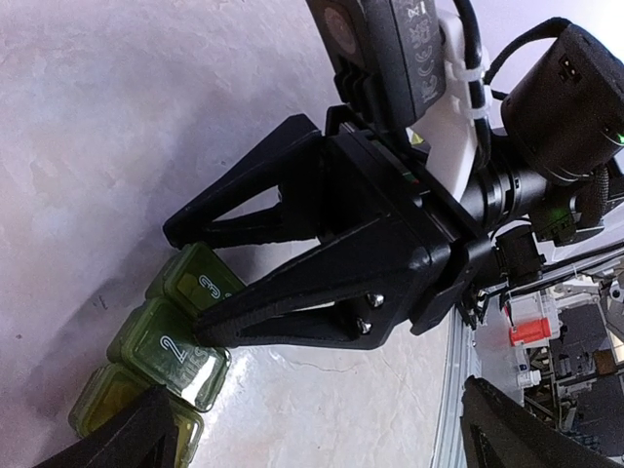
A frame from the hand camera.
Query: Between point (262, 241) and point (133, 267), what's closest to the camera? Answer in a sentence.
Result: In the comparison between point (262, 241) and point (133, 267), the closer to the camera is point (133, 267).
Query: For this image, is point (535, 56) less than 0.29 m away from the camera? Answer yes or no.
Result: No.
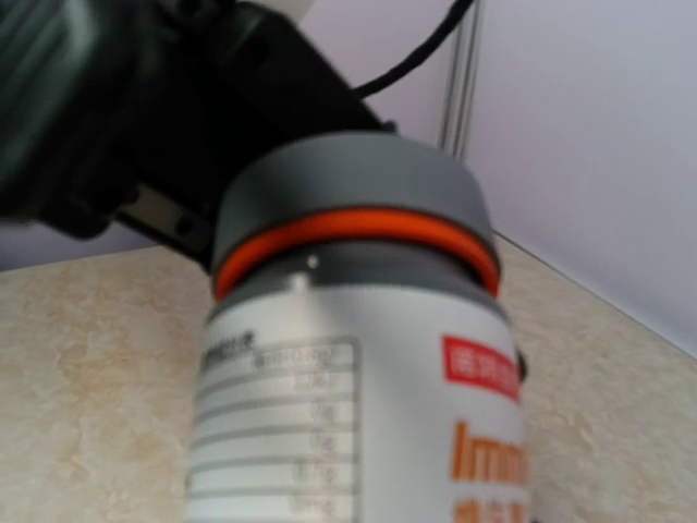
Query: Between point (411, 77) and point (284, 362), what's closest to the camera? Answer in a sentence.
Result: In the comparison between point (411, 77) and point (284, 362), the closer to the camera is point (284, 362).
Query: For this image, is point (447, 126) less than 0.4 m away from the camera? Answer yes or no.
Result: No.
